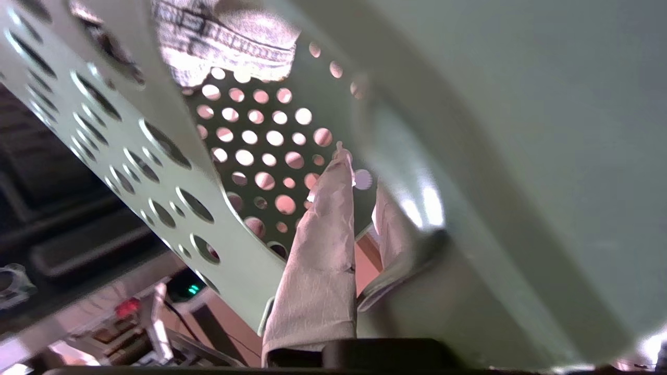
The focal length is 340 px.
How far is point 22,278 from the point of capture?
0.883ft

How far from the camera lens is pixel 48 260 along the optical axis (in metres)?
0.281

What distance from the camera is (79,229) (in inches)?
11.90

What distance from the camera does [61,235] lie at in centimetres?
29.4

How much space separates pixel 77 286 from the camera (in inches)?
11.34
